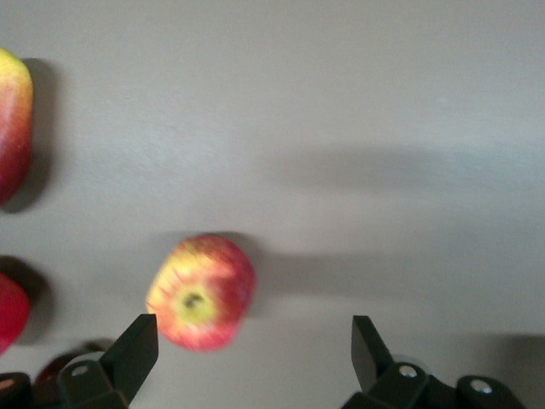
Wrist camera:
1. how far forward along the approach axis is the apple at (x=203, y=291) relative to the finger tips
around 37 millimeters
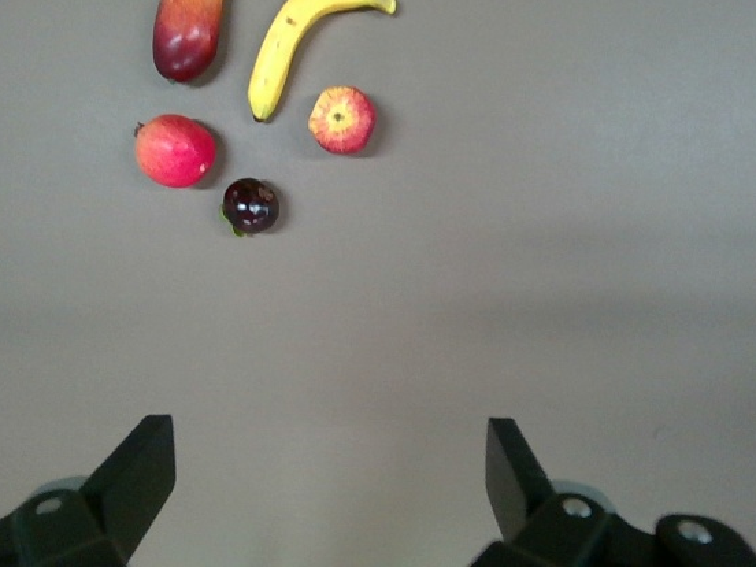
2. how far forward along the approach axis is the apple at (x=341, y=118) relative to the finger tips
around 378 millimeters
